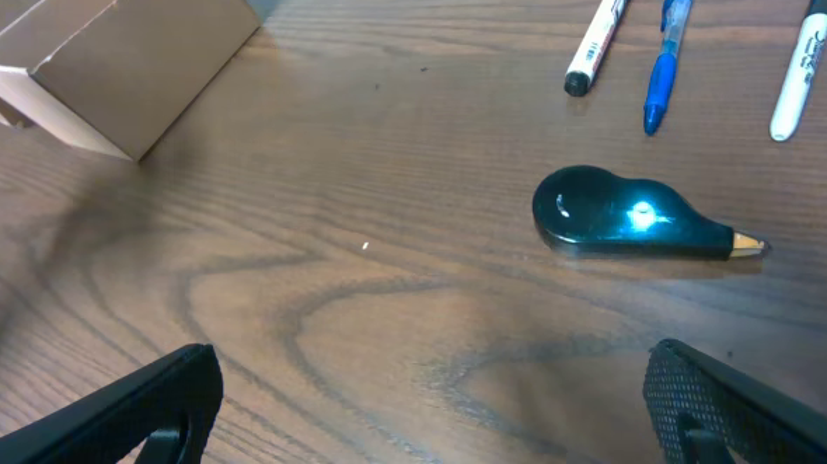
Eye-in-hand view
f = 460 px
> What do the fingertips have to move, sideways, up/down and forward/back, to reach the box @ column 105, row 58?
Left: 0.253 m, up: 0.033 m, forward: 0.295 m
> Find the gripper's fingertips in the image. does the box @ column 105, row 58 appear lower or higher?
Higher
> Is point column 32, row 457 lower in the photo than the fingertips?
Yes
